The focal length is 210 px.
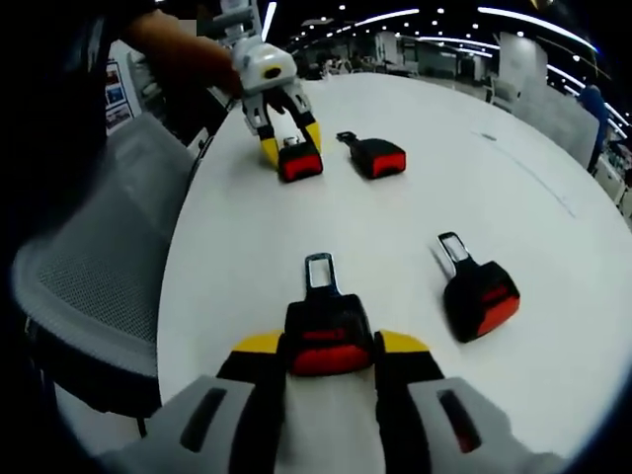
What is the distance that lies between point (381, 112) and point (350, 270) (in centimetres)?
43.4

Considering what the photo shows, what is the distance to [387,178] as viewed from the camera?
8.87 inches

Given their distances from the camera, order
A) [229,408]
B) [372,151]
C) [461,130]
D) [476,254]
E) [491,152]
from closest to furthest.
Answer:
1. [229,408]
2. [476,254]
3. [372,151]
4. [491,152]
5. [461,130]

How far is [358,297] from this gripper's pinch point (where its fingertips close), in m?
0.03

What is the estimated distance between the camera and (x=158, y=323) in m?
0.14

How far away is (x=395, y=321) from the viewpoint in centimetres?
12.4

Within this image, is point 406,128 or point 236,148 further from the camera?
point 236,148

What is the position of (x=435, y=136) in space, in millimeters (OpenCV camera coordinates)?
(200, -188, 298)

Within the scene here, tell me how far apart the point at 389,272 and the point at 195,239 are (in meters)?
0.21

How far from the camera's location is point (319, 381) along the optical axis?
0.11 meters

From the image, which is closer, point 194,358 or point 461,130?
point 194,358

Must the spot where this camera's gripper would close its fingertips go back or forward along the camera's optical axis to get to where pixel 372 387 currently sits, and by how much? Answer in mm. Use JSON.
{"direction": "back", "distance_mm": 26}

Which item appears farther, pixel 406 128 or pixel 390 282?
pixel 406 128

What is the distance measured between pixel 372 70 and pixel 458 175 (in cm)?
591.4

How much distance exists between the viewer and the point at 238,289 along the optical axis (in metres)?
0.16

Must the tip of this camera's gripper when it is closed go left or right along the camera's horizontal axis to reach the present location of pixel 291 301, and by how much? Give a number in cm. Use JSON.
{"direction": "left", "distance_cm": 2.7}

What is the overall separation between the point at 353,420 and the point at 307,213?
17.8cm

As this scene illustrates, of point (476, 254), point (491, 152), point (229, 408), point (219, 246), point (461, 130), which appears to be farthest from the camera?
point (461, 130)

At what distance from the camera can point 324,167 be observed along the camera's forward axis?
0.26 m

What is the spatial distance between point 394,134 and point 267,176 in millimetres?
224

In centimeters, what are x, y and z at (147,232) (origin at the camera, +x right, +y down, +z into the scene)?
(-23.7, -1.3, 20.7)

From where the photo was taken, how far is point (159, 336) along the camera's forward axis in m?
0.13

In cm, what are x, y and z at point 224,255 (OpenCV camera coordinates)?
(-9.5, 1.2, 18.5)

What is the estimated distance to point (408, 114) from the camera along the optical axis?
1.295 ft

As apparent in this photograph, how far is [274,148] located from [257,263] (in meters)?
0.17

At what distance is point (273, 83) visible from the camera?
0.22 metres

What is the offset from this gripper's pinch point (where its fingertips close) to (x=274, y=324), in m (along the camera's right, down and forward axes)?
(-0.038, -0.004, 0.010)
